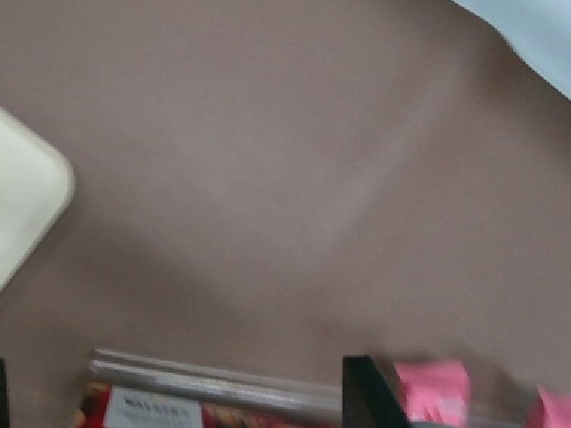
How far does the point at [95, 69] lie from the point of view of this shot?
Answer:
47.7 centimetres
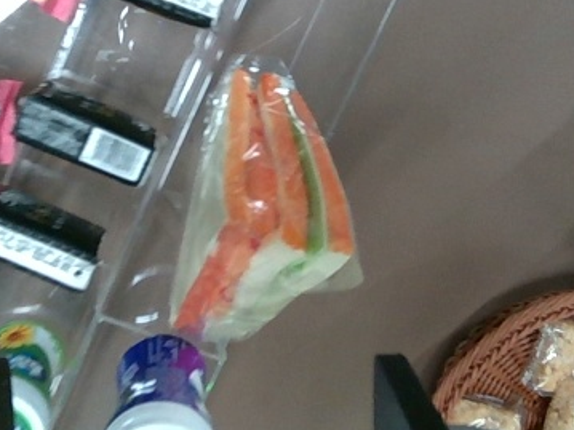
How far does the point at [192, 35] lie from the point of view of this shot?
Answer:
44.6 centimetres
